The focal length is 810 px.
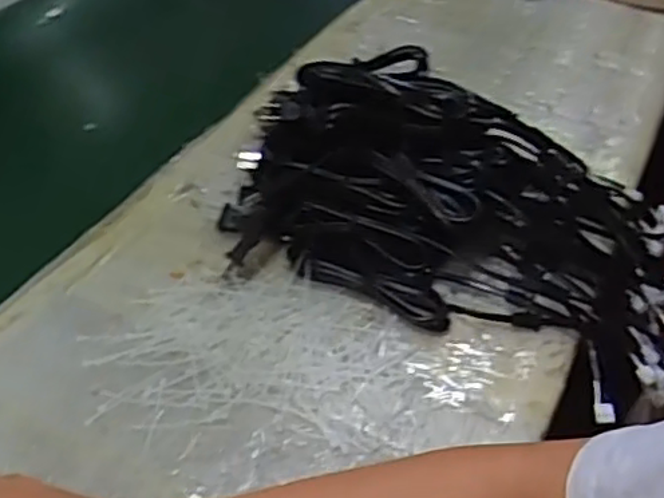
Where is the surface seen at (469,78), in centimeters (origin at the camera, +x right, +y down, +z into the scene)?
(16.7, -20.8, 98.5)

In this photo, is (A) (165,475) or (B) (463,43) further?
(B) (463,43)

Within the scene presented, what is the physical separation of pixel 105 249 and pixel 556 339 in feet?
1.263

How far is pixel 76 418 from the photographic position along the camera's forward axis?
0.568 m

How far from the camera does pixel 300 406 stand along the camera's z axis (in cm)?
58.5

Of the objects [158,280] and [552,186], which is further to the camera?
[552,186]

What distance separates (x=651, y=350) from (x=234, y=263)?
1.167 feet

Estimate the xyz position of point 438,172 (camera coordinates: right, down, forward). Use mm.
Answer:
(90, -65, 686)

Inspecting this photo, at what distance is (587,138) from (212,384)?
0.534 meters

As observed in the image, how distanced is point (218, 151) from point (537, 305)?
0.346 meters

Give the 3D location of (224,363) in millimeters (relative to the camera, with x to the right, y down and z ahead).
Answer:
(-81, 86, 602)

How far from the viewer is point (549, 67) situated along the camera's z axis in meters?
1.029

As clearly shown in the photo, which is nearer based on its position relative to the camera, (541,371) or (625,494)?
(625,494)

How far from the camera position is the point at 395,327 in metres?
0.648

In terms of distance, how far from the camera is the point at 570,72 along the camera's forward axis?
1019mm

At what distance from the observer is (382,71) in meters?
0.747

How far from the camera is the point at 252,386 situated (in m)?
0.588

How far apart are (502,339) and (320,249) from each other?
167 millimetres

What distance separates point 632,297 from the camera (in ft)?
2.355

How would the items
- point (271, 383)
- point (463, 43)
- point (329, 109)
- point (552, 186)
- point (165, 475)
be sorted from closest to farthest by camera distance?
point (165, 475)
point (271, 383)
point (329, 109)
point (552, 186)
point (463, 43)

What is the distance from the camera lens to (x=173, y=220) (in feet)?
2.396

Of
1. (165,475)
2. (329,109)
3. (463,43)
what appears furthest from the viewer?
(463,43)

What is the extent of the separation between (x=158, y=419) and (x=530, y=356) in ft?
0.951
